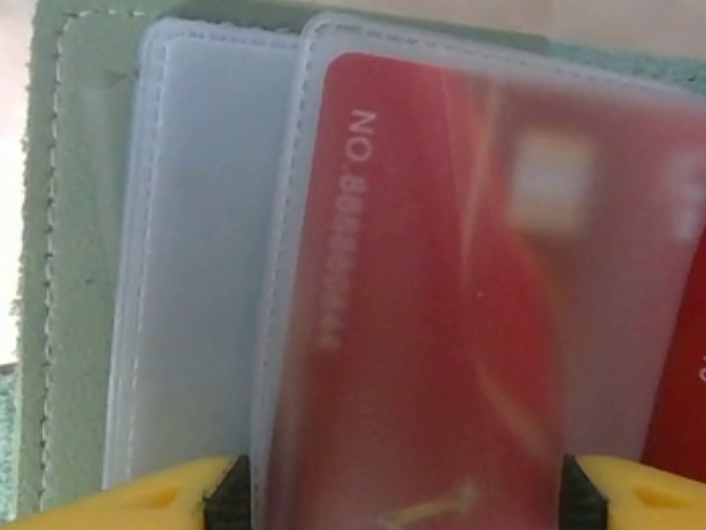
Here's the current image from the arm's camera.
Operator: is the spot at pixel (640, 379) closer than 20 centimeters to the camera
(Y/N)
Robot: Y
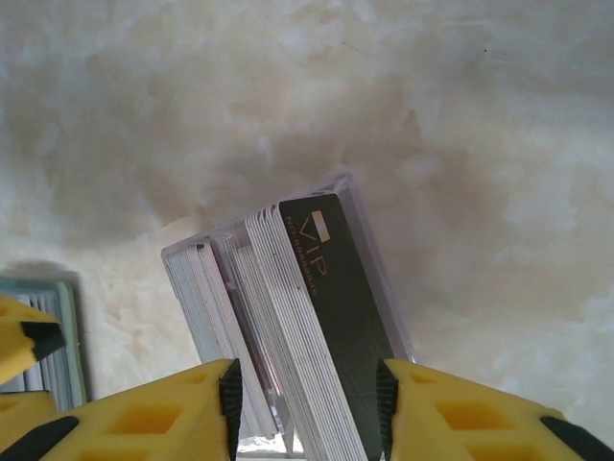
Operator: is the spot at pixel (471, 210) closer than 30 centimeters to the camera
(Y/N)
Robot: Y
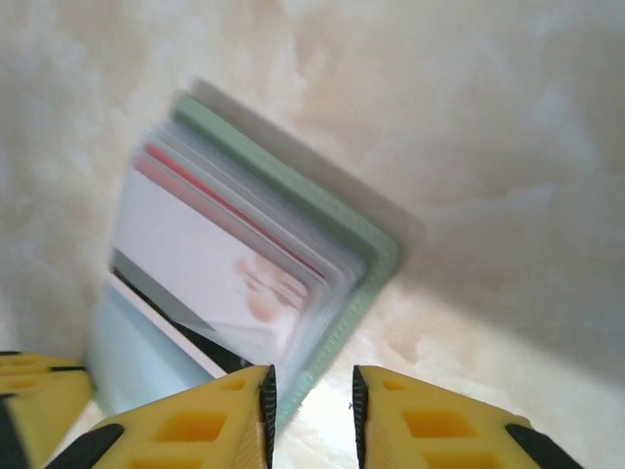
Operator: is the spot at pixel (160, 73) closer than 30 centimeters to the camera
(Y/N)
Robot: Y
